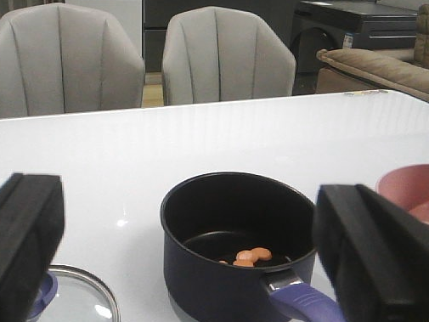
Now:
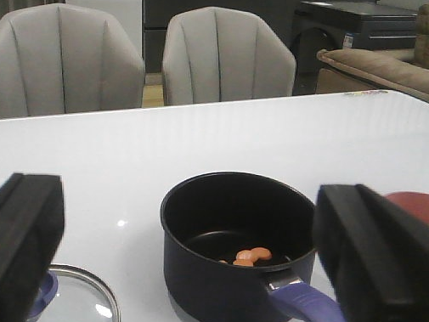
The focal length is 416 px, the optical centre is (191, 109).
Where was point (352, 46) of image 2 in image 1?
[352, 46]
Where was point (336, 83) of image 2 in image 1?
[336, 83]
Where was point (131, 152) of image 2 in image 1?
[131, 152]
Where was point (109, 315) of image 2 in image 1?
[108, 316]
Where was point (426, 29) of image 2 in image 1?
[426, 29]
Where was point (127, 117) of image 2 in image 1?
[127, 117]
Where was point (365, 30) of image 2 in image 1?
[365, 29]
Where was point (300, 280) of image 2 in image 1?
[300, 281]
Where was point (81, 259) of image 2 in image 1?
[80, 259]
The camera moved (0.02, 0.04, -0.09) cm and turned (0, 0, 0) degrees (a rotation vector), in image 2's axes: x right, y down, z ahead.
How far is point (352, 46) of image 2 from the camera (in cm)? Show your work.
Match in image 1: (352, 46)
Lens distortion: small
Without the rotation = (352, 46) rotated by (0, 0, 0) degrees = (352, 46)
Parallax in x = 352 - 352 = 0 px, too small to triangulate
Depth by eye ≈ 206.8 cm
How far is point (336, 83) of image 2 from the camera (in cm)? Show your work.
Match in image 1: (336, 83)
Lens distortion: small
Without the rotation = (336, 83) rotated by (0, 0, 0) degrees = (336, 83)
Parallax in x = 336 - 336 = 0 px, too small to triangulate
Depth by eye ≈ 189.4 cm
